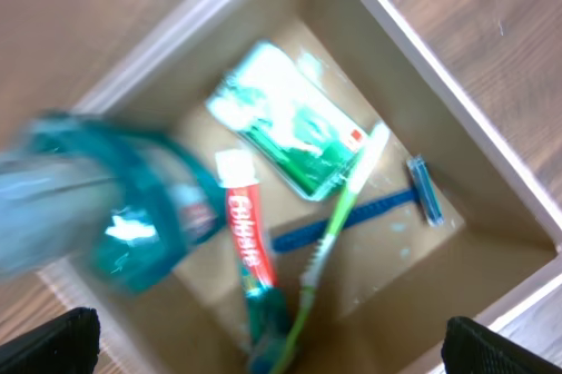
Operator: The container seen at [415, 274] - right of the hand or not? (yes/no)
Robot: Yes.
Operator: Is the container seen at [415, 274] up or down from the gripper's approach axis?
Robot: Down.
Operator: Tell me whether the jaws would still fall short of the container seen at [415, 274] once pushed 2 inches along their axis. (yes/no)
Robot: Yes.
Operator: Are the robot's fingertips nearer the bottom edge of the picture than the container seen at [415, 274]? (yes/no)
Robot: Yes.
